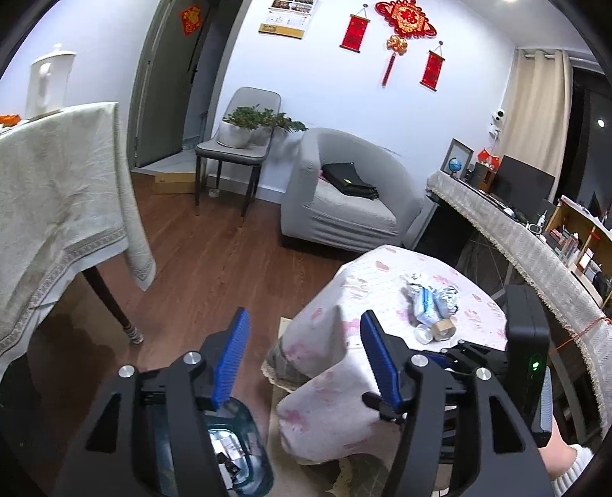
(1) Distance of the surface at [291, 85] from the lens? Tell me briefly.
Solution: Estimated at 131.2 cm.
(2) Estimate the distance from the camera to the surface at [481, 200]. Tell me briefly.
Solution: That's 108.0 cm.
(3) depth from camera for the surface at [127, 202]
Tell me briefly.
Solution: Looks like 35.9 cm.
